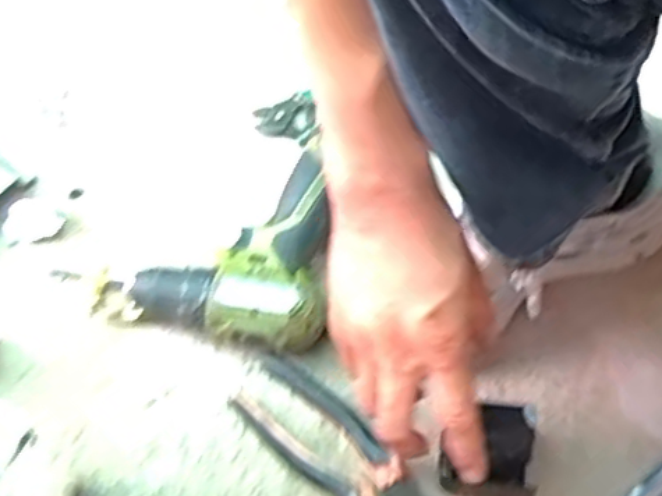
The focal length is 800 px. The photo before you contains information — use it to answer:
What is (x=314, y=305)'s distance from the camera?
553 mm

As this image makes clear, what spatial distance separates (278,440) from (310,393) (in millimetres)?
41

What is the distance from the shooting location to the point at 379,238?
17.71 inches

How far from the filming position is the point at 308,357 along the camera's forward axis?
57.0 cm

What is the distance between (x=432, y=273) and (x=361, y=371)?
0.07 metres

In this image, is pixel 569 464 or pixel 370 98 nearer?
pixel 370 98

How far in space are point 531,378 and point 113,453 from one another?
0.971 feet

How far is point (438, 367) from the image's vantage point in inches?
17.39

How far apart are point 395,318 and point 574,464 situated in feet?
0.64

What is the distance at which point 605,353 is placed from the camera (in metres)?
0.58

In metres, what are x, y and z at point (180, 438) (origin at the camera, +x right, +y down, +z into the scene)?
(-0.104, 0.131, 0.551)

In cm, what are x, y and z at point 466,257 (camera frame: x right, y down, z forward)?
(7.4, 0.5, 44.3)

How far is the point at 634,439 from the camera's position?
55.3 centimetres

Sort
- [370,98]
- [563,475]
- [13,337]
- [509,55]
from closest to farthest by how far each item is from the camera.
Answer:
[509,55]
[370,98]
[563,475]
[13,337]

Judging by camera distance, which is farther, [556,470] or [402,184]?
[556,470]

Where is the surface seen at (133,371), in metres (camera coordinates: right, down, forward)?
(-0.144, 0.090, 0.581)

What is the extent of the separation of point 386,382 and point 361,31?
7.51 inches

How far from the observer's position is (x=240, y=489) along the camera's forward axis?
52.9 centimetres

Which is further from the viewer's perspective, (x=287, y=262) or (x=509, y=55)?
(x=287, y=262)

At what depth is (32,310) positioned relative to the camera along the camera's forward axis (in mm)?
607

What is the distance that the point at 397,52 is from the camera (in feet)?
1.18

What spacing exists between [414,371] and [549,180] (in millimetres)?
130

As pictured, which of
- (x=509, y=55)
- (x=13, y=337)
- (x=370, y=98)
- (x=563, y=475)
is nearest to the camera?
(x=509, y=55)
